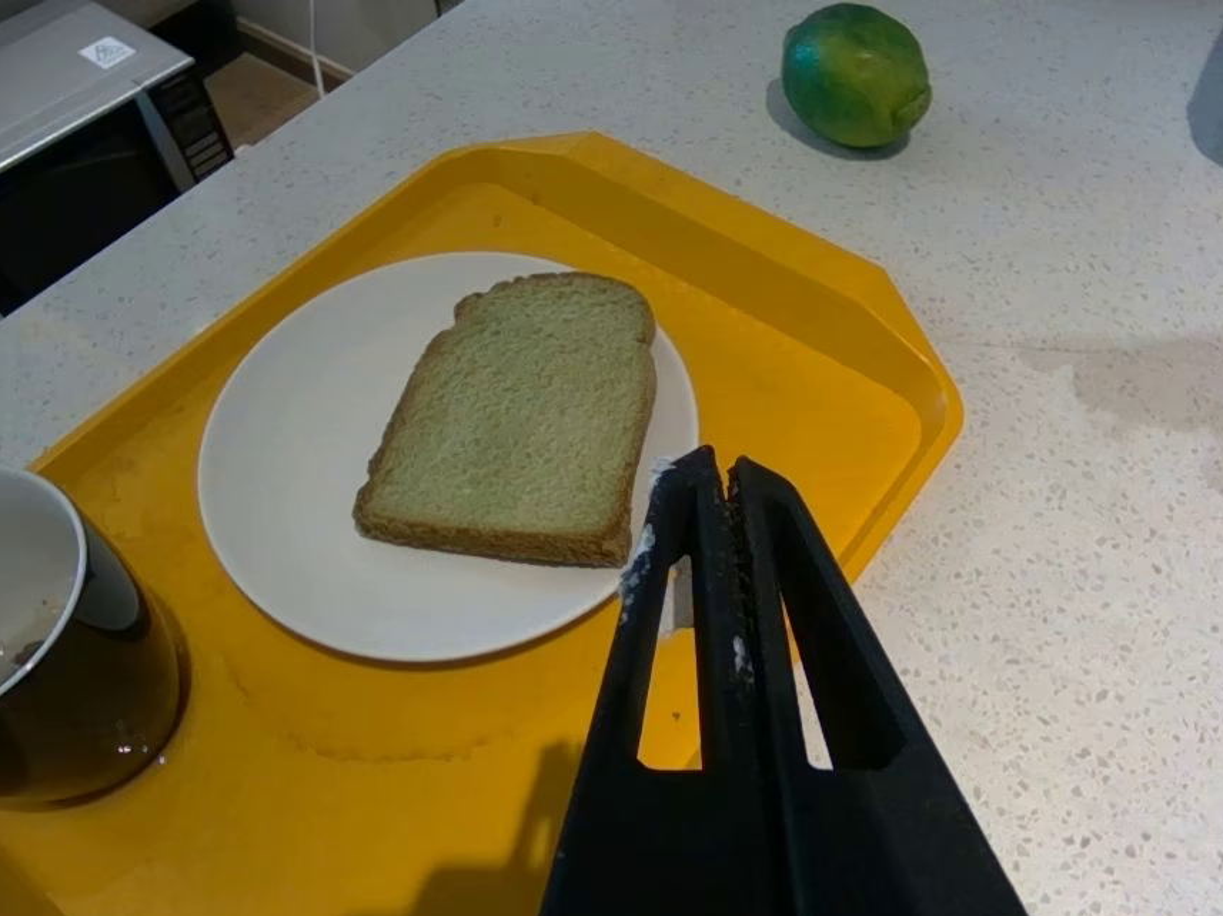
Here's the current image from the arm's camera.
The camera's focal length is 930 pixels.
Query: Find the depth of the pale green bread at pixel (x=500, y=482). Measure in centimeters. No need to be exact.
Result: 35
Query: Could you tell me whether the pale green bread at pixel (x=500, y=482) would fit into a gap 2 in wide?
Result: nope
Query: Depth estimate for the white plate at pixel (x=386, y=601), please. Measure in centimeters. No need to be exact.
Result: 35
